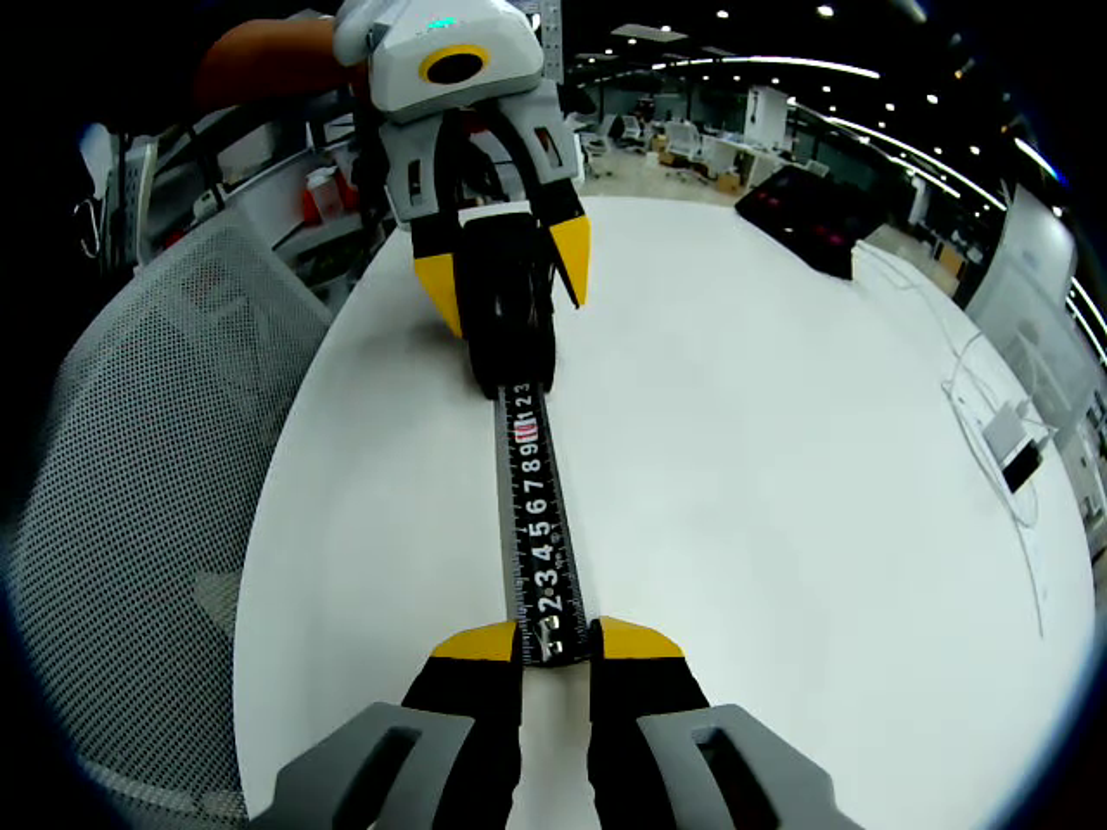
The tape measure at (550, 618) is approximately 2.4cm in width.
